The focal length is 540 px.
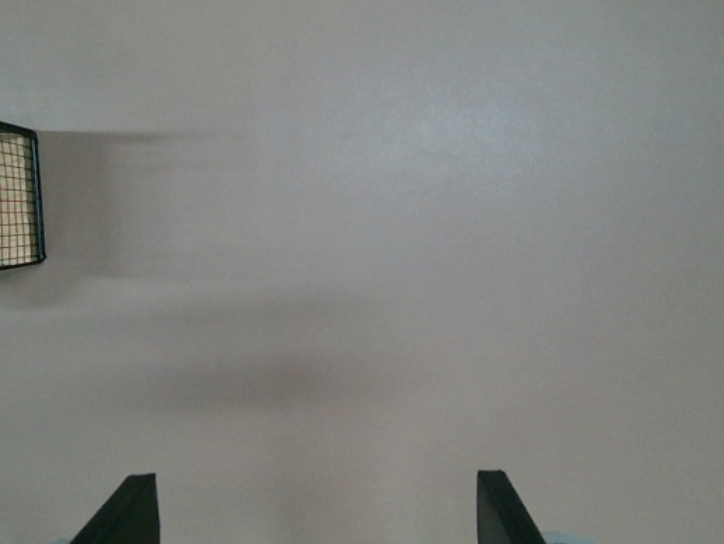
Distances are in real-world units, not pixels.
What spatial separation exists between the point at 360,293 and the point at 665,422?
41.6 centimetres

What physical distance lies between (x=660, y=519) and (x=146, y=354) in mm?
692

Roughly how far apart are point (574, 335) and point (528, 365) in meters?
0.066

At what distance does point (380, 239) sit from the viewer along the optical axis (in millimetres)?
650

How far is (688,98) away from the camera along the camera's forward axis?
62.4 cm

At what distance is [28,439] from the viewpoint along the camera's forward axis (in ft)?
2.266

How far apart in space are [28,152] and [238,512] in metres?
0.516

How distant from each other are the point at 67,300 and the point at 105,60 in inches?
11.50

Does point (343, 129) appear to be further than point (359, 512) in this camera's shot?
No

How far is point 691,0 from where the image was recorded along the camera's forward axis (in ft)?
2.003

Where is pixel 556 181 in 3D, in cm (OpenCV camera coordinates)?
(22.8, -10.6, 63.9)

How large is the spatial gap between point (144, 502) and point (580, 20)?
0.661 m

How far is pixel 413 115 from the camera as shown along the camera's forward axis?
2.070 ft

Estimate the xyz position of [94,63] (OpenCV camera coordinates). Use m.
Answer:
(-0.312, -0.242, 0.626)

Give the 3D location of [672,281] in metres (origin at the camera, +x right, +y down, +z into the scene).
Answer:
(0.374, 0.011, 0.653)

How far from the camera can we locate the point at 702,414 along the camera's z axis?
675 millimetres

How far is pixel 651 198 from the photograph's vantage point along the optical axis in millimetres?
640

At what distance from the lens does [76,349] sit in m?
0.674

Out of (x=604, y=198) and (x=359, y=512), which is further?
(x=359, y=512)

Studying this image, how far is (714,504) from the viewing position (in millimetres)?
691
